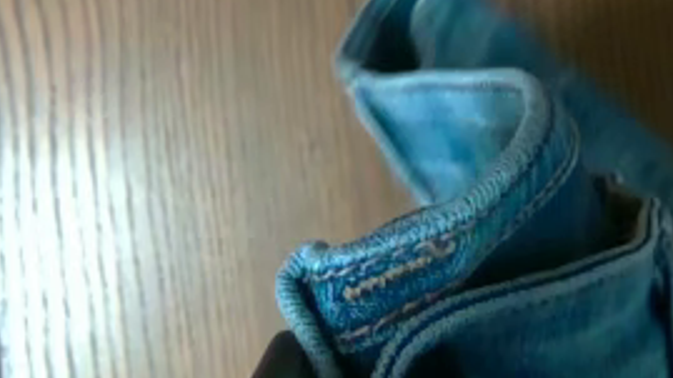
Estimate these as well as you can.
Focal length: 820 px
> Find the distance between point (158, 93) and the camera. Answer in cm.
The depth is 38.4 cm.
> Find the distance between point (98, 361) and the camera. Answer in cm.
The depth is 39.2 cm.
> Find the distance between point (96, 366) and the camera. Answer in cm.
The depth is 39.2 cm.
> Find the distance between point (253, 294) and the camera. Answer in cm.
The depth is 39.4 cm.
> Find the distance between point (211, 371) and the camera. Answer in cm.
The depth is 39.5 cm.
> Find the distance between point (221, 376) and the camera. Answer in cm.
The depth is 39.6 cm.
